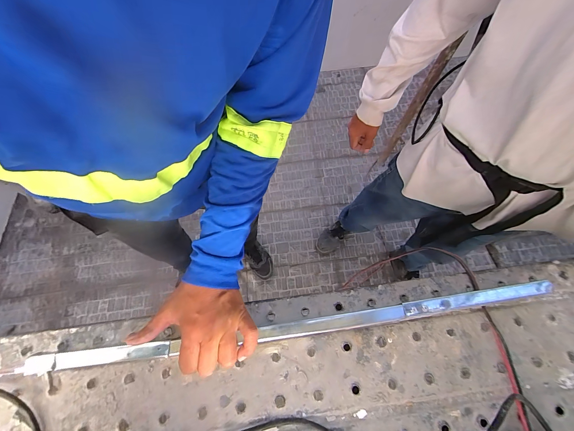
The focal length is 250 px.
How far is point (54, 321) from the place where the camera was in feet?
3.950

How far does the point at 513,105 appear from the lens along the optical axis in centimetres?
33.9

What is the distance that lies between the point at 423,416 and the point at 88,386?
44.0 cm

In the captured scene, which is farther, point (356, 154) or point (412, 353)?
point (356, 154)

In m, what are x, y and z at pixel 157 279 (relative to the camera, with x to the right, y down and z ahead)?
(-0.643, 0.320, 1.234)

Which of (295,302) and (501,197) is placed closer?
(295,302)

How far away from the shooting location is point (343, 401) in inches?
12.61

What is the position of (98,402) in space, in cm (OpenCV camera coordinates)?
(-24.8, 24.6, 32.7)

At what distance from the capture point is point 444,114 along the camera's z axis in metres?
0.425

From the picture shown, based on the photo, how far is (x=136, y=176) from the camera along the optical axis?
251mm

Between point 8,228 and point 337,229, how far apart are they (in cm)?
179.2

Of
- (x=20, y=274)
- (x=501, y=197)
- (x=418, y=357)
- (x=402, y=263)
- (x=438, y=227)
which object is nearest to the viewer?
(x=418, y=357)

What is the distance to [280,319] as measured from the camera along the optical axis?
14.20 inches

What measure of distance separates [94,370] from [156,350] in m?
0.120

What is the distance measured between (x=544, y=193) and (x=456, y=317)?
0.856 feet

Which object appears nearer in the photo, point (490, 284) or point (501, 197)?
point (490, 284)

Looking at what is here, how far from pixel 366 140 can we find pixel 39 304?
1.672 metres

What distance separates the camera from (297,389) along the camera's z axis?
0.327 metres

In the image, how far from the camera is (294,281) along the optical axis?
1250 mm

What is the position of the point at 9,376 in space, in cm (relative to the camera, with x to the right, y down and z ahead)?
(-38.0, 22.1, 34.0)

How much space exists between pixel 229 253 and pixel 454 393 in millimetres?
348

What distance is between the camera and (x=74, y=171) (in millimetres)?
232

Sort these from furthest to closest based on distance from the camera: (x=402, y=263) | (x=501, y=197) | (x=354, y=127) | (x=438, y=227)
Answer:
(x=402, y=263) → (x=438, y=227) → (x=354, y=127) → (x=501, y=197)
